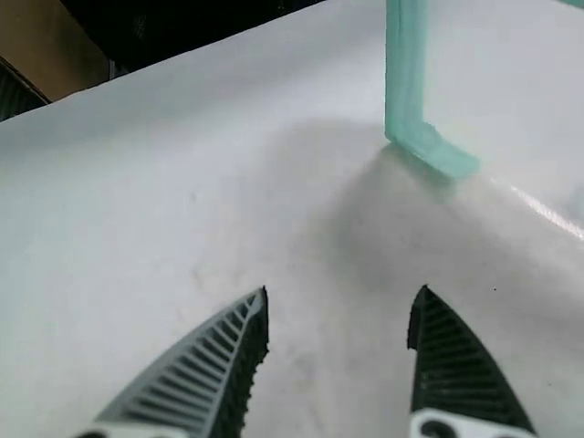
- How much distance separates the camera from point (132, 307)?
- roughly 24.7 centimetres
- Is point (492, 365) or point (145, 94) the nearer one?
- point (492, 365)
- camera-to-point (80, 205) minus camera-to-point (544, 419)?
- roughly 13.9 centimetres
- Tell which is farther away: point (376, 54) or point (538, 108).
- point (376, 54)
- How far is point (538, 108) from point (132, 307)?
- roughly 28.0 centimetres
